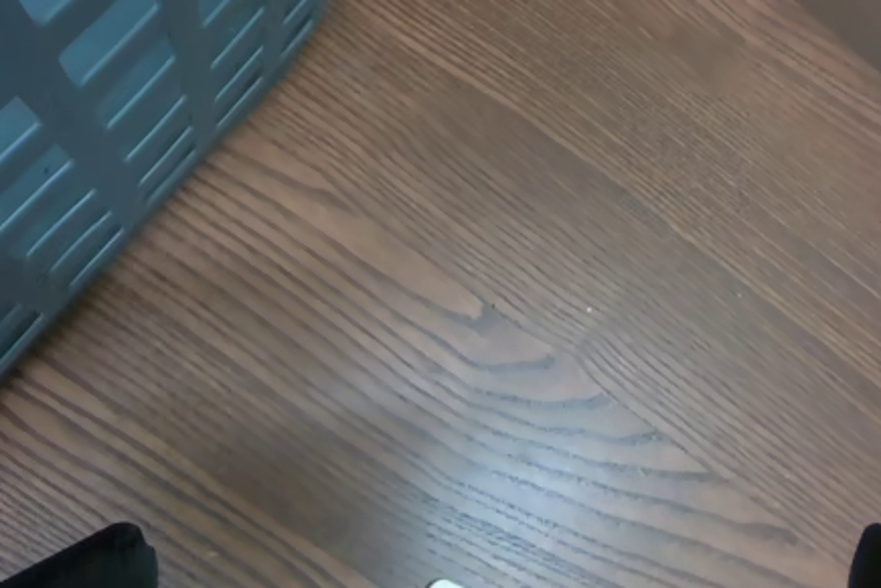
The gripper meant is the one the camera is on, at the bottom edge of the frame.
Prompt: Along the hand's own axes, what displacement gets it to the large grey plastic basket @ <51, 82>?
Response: Left by 8.7 centimeters, up by 5.9 centimeters and forward by 6.7 centimeters.

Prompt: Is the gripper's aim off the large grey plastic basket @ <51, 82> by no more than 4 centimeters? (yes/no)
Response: No.

